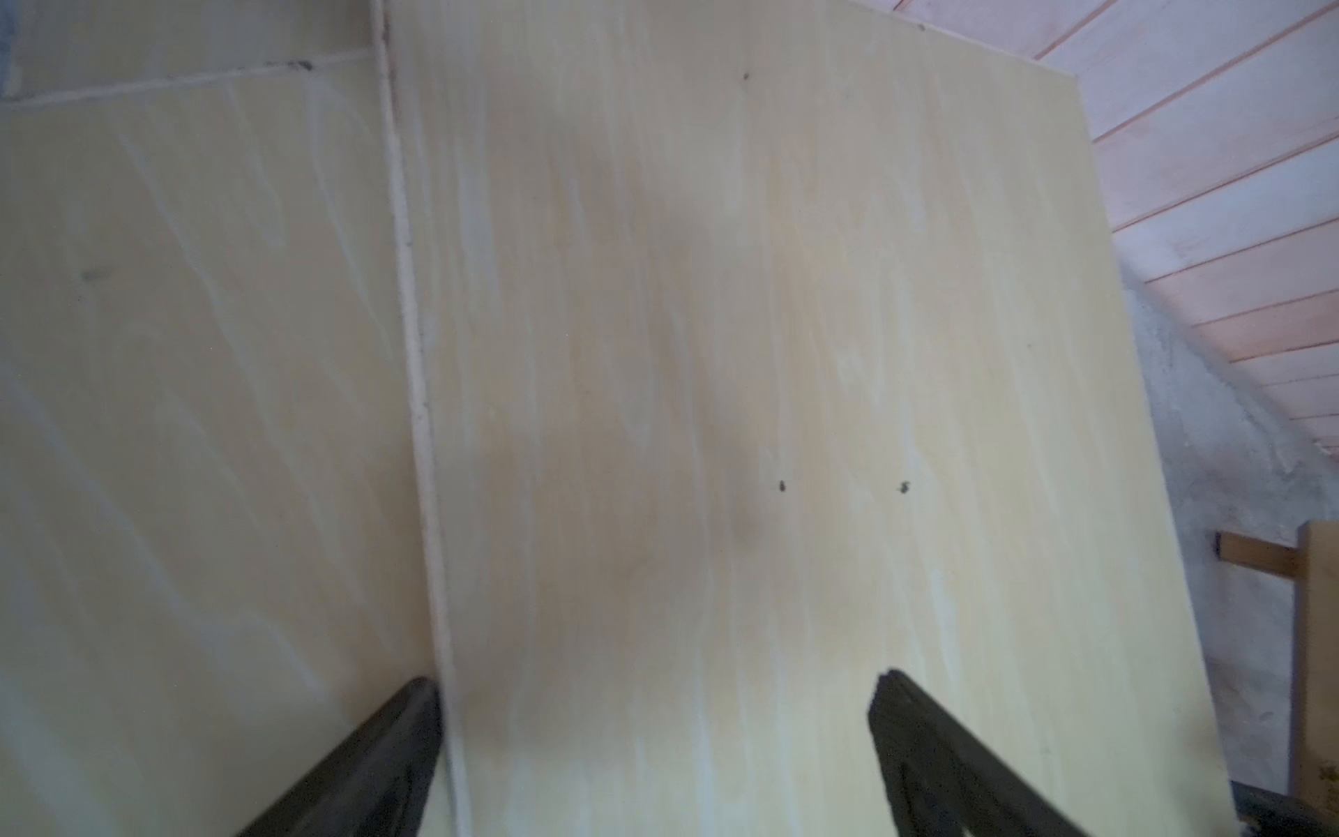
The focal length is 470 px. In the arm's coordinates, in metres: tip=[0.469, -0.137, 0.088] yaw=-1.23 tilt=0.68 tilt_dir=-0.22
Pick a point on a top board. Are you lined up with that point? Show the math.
Top board: pixel (797, 455)
Where the gripper would land if lowered straight down: (621, 655)
Error right in the picture ≈ 0.056 m
Error up in the picture ≈ 0.047 m
Picture right, in the arm's axes = (cos(yaw), sin(yaw)) = (cos(-1.23), sin(-1.23)) = (0.334, -0.942)
Picture up, in the arm's axes = (-sin(yaw), cos(yaw)) = (0.942, 0.334)
Move = error right × picture right + error up × picture up = 0.056 × (0.334, -0.942) + 0.047 × (0.942, 0.334) = (0.063, -0.037) m
Goal = tip + move = (0.469, -0.137) + (0.063, -0.037) = (0.532, -0.174) m
Length of the move = √(0.063² + (-0.037)²) = 0.073 m
Lined up (within 0.02 m)? 0.073 ≥ 0.02, so no
